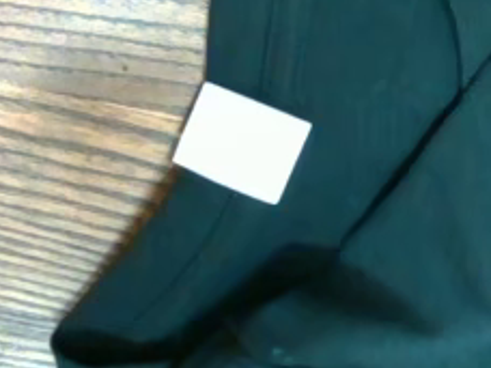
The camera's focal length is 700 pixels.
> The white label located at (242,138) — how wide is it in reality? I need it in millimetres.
My estimate is 34 millimetres.
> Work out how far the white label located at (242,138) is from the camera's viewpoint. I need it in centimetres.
21.2 centimetres, roughly.
